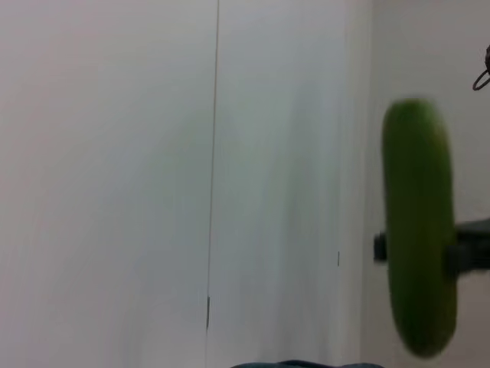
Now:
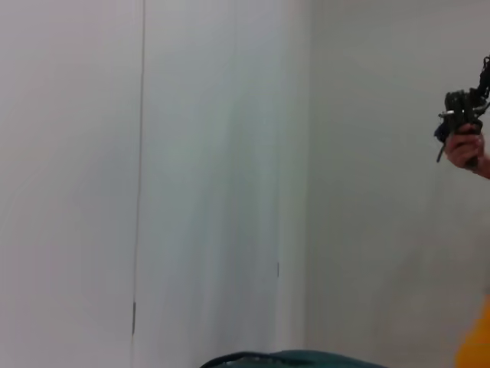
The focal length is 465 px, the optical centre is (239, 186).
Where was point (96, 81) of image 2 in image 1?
[174, 79]
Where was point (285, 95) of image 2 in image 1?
[348, 79]
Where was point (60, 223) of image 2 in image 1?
[143, 224]
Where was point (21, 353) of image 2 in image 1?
[110, 352]
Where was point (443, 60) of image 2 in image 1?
out of view
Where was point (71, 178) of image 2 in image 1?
[153, 178]
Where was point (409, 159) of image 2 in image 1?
[479, 146]
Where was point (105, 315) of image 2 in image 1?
[183, 312]
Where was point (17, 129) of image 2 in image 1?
[105, 132]
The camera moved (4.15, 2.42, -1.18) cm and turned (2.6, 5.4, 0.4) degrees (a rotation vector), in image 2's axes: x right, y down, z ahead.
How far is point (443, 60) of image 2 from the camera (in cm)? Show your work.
Match in image 1: out of view, so can't triangulate
Estimated depth ≈ 149.9 cm
